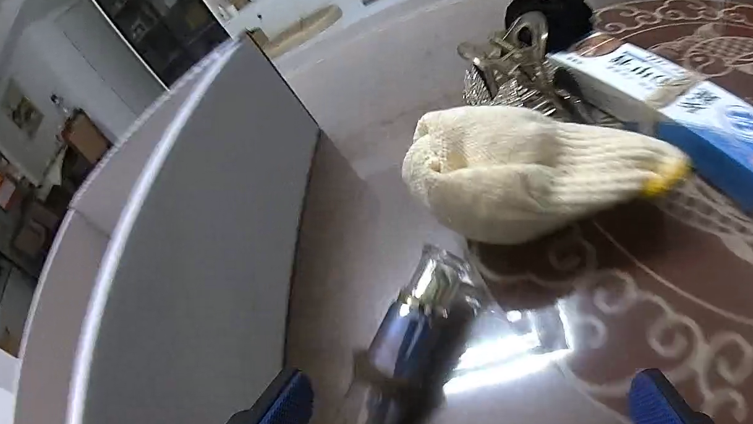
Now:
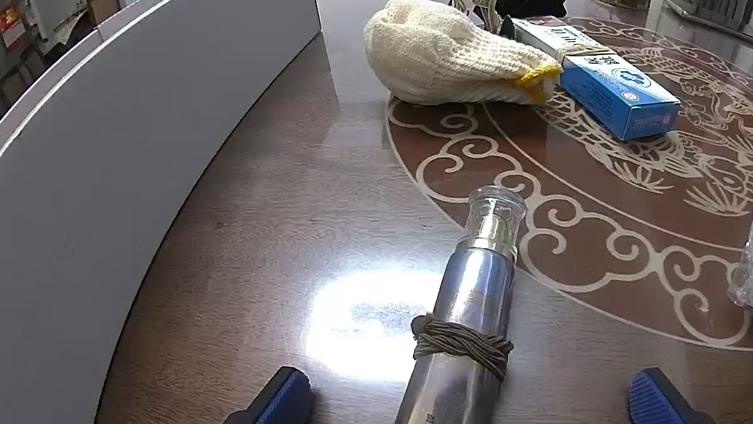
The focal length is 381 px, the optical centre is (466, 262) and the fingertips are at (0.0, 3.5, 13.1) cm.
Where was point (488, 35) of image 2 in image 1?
[578, 132]
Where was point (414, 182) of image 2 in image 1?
[561, 376]
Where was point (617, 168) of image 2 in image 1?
out of view
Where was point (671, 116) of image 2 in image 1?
out of view
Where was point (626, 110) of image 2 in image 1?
out of view
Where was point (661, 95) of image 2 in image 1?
out of view
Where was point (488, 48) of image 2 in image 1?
[590, 158]
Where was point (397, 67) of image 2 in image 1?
[481, 227]
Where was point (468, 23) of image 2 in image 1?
[550, 128]
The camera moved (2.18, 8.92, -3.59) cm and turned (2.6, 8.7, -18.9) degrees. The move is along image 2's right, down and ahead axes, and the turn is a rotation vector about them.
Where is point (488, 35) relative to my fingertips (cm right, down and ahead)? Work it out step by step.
Same point in image 1: (578, 132)
Lens distortion: too large to triangulate
Depth by eye ≈ 17.2 cm
Right of the camera ≈ 1.1 cm
Down from the camera ≈ -11.7 cm
From the fingertips = (right, down, depth) - fingertips = (1.1, -11.7, 17.2) - (0.0, 3.5, 13.1) = (1.1, -15.2, 4.1) cm
Would the fingertips close on that exact spot? no
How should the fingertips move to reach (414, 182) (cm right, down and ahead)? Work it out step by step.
Same point in image 1: (561, 376)
Lens distortion: small
With the camera's turn undone = (561, 376) rotated by (-2.6, -8.7, 18.9) degrees = (459, 408)
Shift in y = 408 - 182 = 226 px
Pixels from centre = 408 - 262 = 146 px
Depth = (focal length · move down - pixels from centre · move ahead) / shift = (381 · 8.92 - 146 · (-3.59)) / 226 = (3398.52 - (-524.14)) / 226 = 3922.66 / 226 = 17.4 cm
Right of the camera = (x - centre x) · depth / focal length = (414 - 466) · 17.4 / 381 = -2.4 cm
Down from the camera = (y - centre y) · depth / focal length = (182 - 262) · 17.4 / 381 = -3.7 cm
From the fingertips = (right, down, depth) - fingertips = (-2.4, -3.7, 17.4) - (0.0, 3.5, 13.1) = (-2.4, -7.2, 4.3) cm
Would the fingertips close on that exact spot? no
